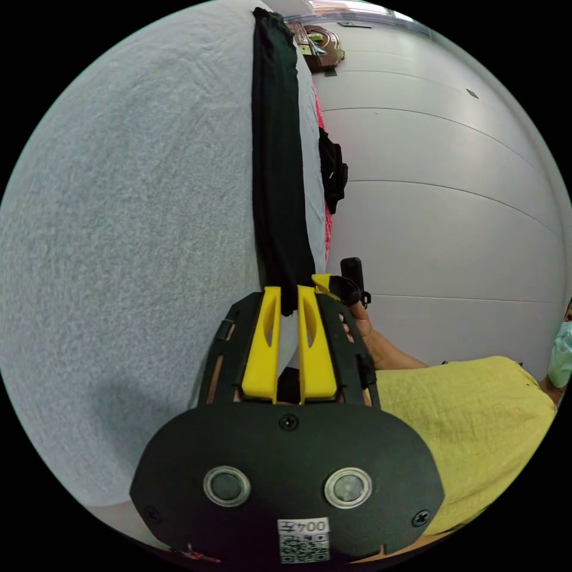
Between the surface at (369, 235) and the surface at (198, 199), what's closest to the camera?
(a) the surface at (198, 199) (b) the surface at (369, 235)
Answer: a
